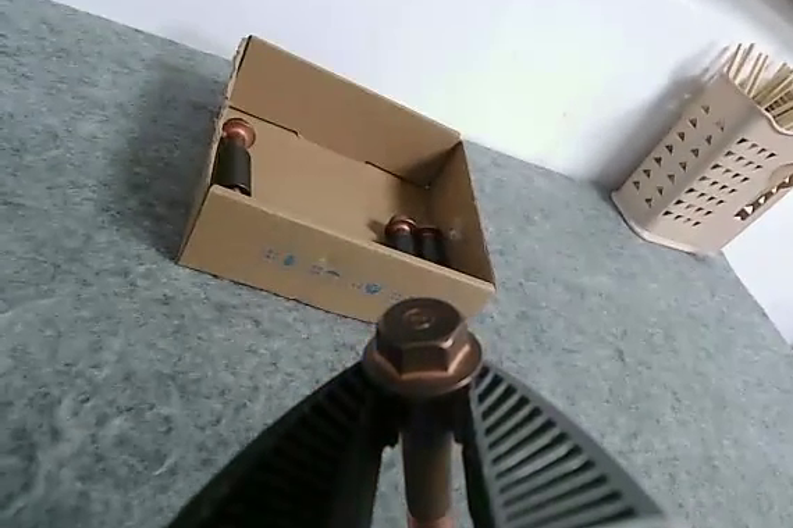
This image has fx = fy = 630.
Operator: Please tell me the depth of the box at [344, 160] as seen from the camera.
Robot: 42.2 cm from the camera.
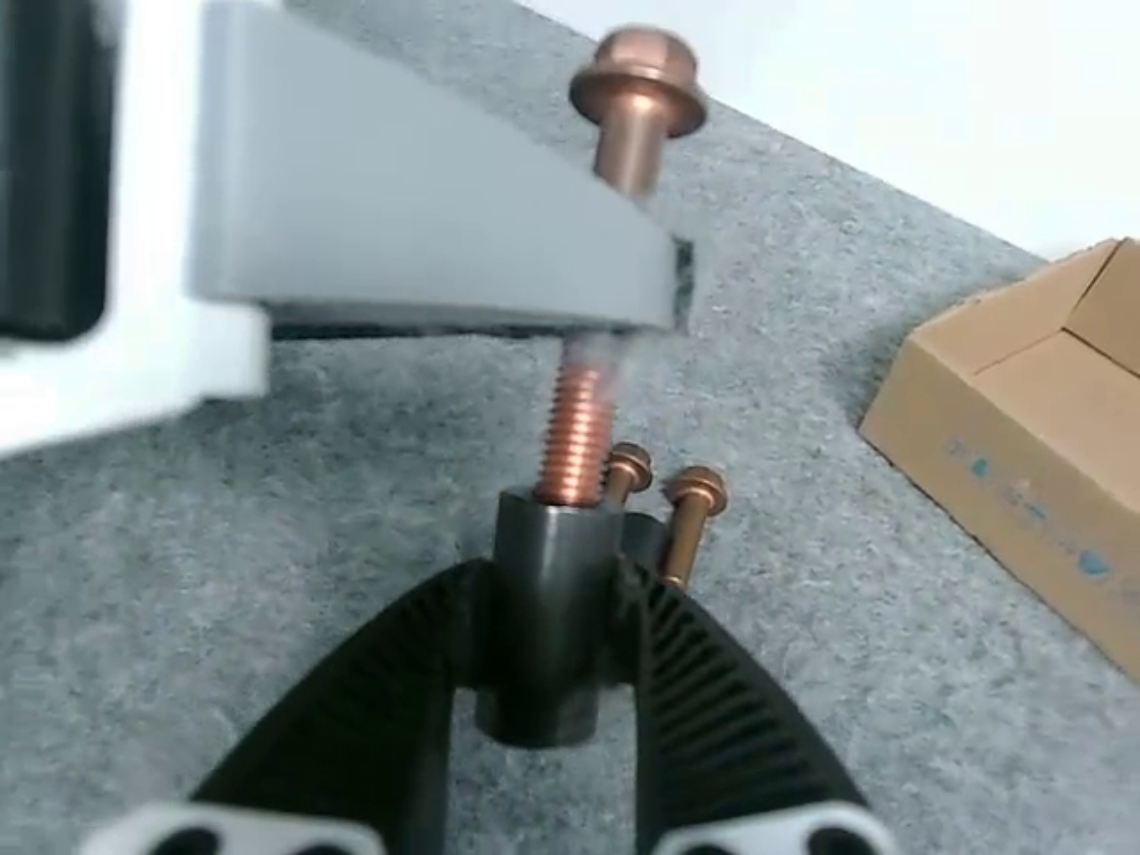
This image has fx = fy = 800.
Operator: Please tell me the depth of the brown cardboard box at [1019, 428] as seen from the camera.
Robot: 25.5 cm from the camera.
